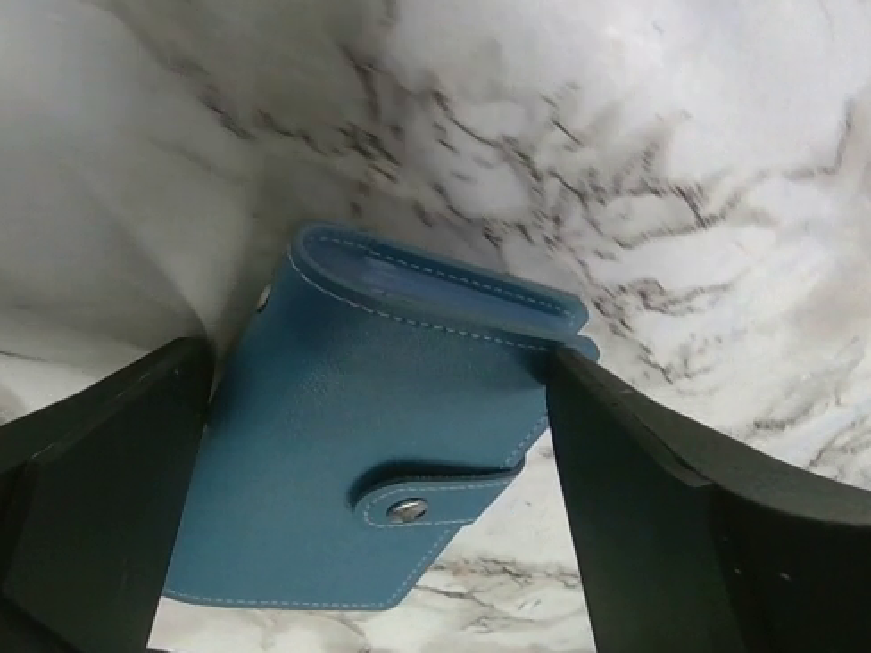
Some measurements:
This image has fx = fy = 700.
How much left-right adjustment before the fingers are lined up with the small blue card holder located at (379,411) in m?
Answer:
right: 0.002 m
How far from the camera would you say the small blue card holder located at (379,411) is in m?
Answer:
0.145 m
